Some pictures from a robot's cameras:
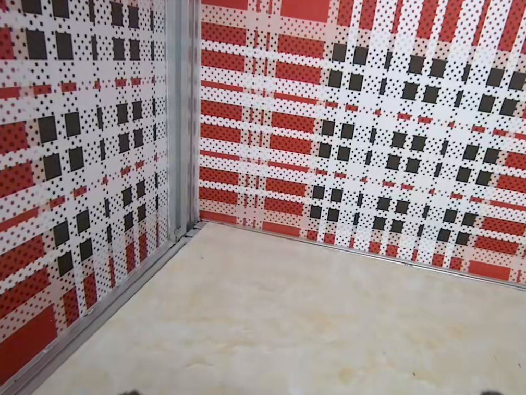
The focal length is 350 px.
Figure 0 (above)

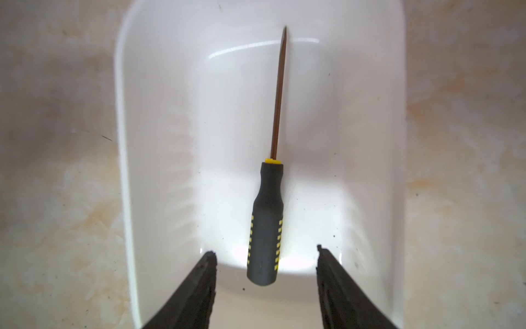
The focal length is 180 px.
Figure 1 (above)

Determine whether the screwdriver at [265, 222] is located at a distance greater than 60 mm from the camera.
yes
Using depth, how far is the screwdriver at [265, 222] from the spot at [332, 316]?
approximately 69 mm
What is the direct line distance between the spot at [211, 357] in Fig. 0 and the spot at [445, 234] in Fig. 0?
approximately 418 mm
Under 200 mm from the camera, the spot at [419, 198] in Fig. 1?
yes
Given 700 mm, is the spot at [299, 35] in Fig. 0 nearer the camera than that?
yes
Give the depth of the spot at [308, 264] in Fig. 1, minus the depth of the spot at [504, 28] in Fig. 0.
-279 mm
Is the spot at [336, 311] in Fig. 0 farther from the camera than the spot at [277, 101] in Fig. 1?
yes
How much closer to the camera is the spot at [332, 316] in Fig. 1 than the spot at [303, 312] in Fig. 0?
346 mm
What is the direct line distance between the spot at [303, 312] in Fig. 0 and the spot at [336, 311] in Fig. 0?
approximately 44 mm
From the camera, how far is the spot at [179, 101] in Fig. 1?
approximately 160 mm
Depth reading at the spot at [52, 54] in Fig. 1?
approximately 227 mm
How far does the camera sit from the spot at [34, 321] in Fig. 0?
approximately 388 mm
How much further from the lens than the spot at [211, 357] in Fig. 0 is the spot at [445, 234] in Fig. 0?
approximately 196 mm
